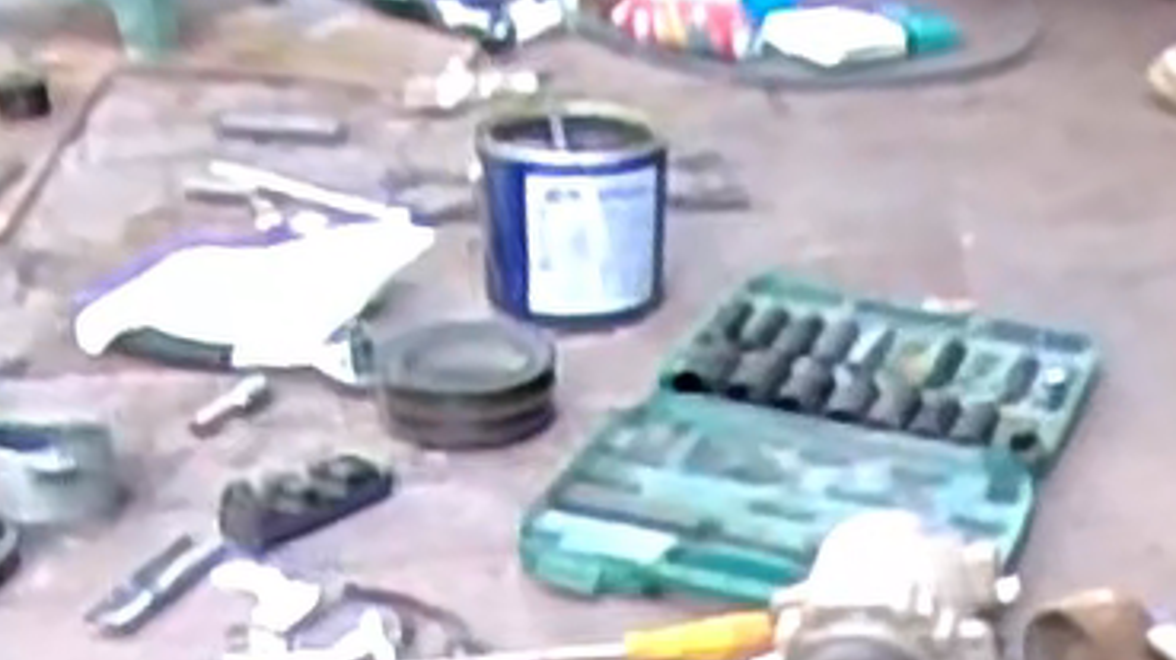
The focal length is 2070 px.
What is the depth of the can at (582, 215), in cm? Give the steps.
Endpoints: (571, 101), (571, 329)
Actual size: about 18.3 cm
Size in the image = 329 - 101 = 228 px
Distance from the camera = focal length * actual size / size in the image = 2070 * 18.3 / 228 = 166.1 cm
